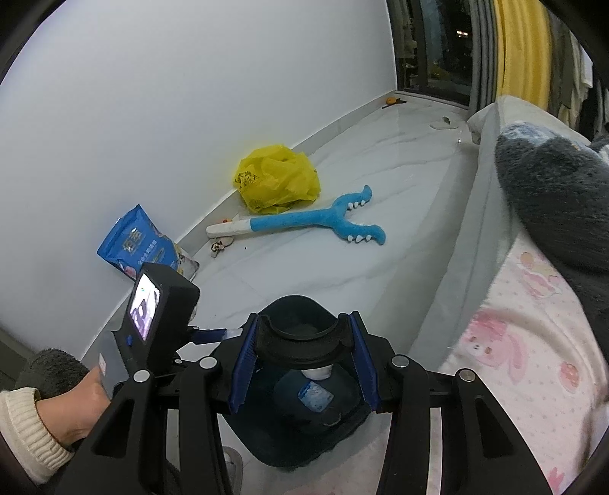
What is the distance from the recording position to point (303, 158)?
94.5 centimetres

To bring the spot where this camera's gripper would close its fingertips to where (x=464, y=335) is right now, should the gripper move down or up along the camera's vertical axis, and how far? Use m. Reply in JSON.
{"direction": "down", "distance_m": 0.027}

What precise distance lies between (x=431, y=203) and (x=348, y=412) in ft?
2.531

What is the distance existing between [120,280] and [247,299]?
20.00 inches

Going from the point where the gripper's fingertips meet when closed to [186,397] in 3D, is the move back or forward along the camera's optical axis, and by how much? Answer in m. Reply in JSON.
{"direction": "back", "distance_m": 0.072}

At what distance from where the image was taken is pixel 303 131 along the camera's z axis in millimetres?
1082

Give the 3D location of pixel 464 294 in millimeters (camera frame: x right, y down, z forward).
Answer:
(176, 41, 209)

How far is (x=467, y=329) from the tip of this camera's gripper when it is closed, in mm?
136

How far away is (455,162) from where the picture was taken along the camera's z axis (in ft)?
3.046

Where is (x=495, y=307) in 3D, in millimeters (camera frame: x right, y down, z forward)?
(150, 39, 134)

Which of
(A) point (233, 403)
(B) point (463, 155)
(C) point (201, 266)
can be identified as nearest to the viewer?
(A) point (233, 403)

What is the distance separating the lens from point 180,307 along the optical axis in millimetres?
148

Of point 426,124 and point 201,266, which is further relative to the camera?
point 426,124

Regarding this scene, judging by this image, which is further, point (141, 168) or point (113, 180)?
point (141, 168)

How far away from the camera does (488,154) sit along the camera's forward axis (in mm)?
424

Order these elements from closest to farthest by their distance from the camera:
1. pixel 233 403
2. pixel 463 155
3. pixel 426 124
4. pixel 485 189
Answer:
1. pixel 233 403
2. pixel 485 189
3. pixel 463 155
4. pixel 426 124

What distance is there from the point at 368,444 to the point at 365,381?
14.4cm

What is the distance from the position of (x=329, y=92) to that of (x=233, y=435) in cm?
155.7

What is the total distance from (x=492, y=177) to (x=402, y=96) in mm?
1873

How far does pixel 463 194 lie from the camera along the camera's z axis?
2.591ft

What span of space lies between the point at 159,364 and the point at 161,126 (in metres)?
0.759

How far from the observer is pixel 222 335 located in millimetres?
281

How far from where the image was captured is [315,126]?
1.128m

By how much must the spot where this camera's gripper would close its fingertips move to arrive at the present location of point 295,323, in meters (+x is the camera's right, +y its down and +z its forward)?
(-0.016, 0.082, 0.281)

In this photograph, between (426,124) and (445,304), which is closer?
(445,304)

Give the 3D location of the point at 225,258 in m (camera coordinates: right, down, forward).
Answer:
(-0.289, 0.003, 0.840)

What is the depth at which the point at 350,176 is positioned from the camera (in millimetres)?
989
